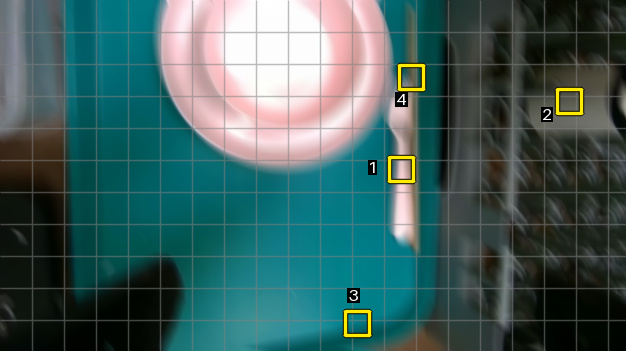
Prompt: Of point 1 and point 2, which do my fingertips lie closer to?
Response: Of point 1 and point 2, the one with less distance to the fingertips is point 1.

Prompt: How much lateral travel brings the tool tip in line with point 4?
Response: Taken left-right from the claw, point 4 is located 52 millimetres to the right.

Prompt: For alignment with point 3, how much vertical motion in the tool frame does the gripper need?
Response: In the tool frame, the up-or-down offset from the tool line to point 3 is 245 millimetres down.

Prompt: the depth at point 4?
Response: Seen from the camera, point 4 lies at a depth of 364 millimetres.

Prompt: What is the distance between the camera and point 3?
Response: From the viewpoint of this photo, point 3 is 365 millimetres away.

